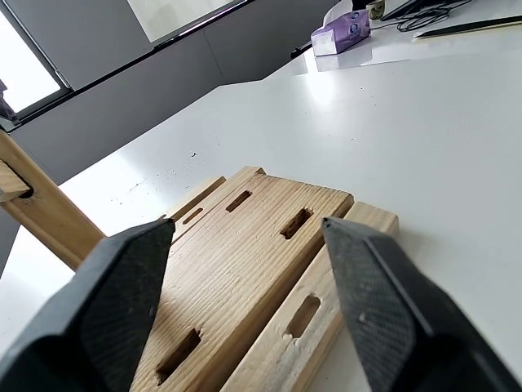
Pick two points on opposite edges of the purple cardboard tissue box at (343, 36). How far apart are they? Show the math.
True span ~ 7.5 cm
Edge pixels: (334, 21), (349, 47)
Apparent span = sqrt((349 - 334)**2 + (47 - 21)**2) = 30 px
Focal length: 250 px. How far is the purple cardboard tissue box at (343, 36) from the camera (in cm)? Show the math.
Depth = focal length * true span / apparent span = 250 * 7.5 / 30 = 62.5 cm
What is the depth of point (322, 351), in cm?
14.0
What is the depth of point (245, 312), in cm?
16.5
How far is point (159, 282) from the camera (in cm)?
9.1
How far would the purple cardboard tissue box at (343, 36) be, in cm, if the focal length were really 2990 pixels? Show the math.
Depth = focal length * true span / apparent span = 2990 * 7.5 / 30 = 747.5 cm
